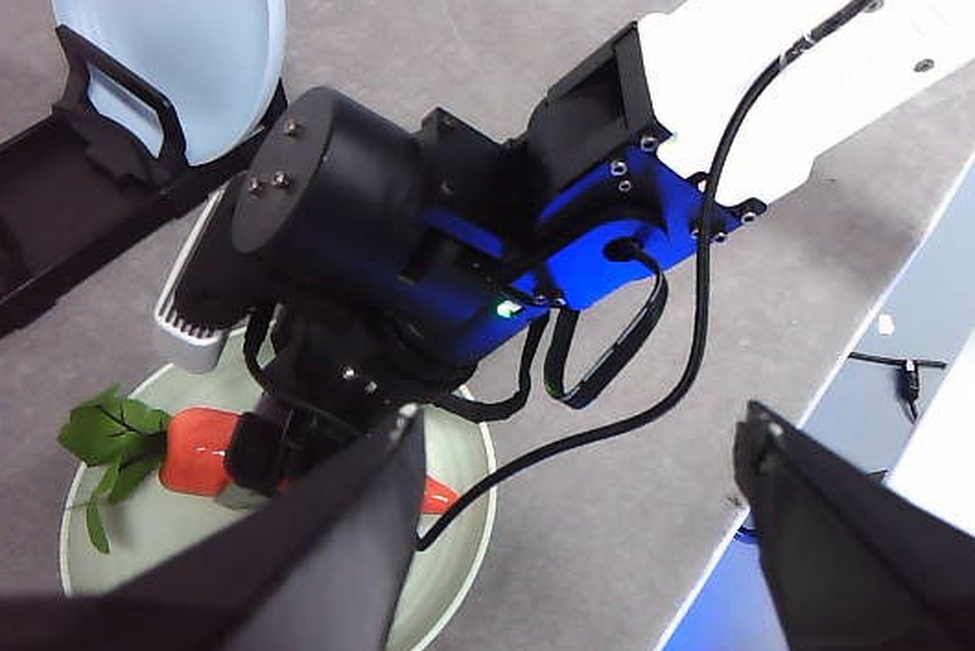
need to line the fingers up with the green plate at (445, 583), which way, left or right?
Left
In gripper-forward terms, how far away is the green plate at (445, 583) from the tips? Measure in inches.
Approx. 8.2 inches
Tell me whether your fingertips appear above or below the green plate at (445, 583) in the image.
Above
